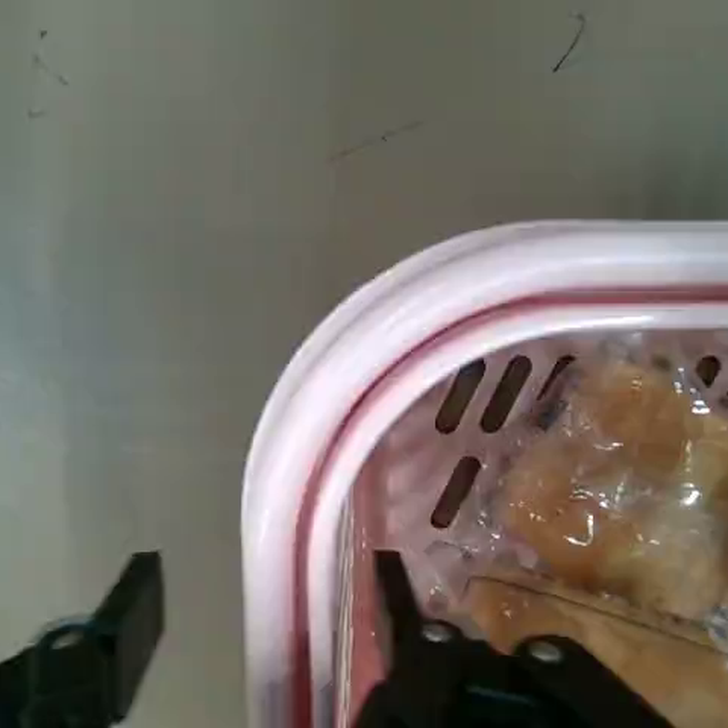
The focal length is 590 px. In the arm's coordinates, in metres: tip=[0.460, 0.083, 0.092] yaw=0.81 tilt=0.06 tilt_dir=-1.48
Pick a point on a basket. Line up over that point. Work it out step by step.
Basket: at (384, 416)
Spot straight below the gripper: (271, 572)
Offset right in the picture: about 0.024 m
Offset up in the picture: about 0.056 m
Picture right, in the arm's axes = (cos(yaw), sin(yaw)) = (cos(0.81), sin(0.81)) = (0.689, 0.724)
Picture up, in the arm's axes = (-sin(yaw), cos(yaw)) = (-0.724, 0.689)
Move = offset right * picture right + offset up * picture up = 0.024 * (0.689, 0.724) + 0.056 * (-0.724, 0.689) = (-0.024, 0.056) m
New position = tip + move = (0.460, 0.083) + (-0.024, 0.056) = (0.436, 0.139) m
Length of the move = sqrt((-0.024)^2 + 0.056^2) = 0.061 m
Already lined up (within 0.02 m)? 0.061 >= 0.02, so no
